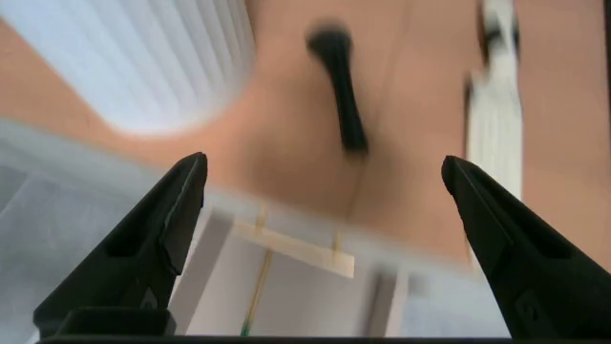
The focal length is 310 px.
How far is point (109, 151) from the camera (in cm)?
29.7
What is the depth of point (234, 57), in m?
0.274
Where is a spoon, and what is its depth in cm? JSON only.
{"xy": [339, 86], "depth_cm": 31.0}
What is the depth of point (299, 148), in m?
0.298
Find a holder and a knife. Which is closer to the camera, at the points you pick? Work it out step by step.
Holder: at (162, 57), depth ≈ 21.5 cm
Knife: at (496, 105), depth ≈ 32.1 cm
Compare the depths: 21.5 < 32.1
Closer: holder
